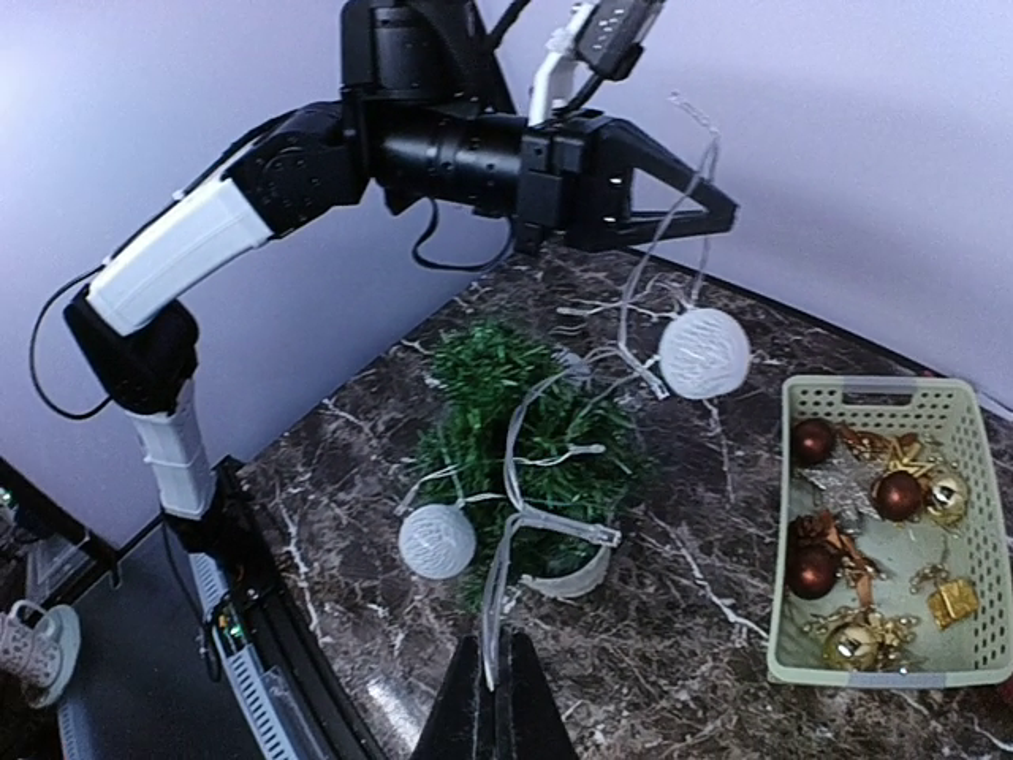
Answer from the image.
Q: If a robot asked for the rightmost of the white ball located at (437, 534) and the marble located at (656, 665) picked the white ball located at (437, 534), did it make a mistake?
(1) no
(2) yes
A: (2)
Q: If the photo is flipped horizontally, on which side of the marble located at (656, 665) would the white ball located at (437, 534) appear: right or left?
(1) right
(2) left
A: (1)
Q: Taking image rows numbered from the bottom, is the row of the marble located at (656, 665) minus the row of the white ball located at (437, 534) positive or negative?
(1) positive
(2) negative
A: (2)
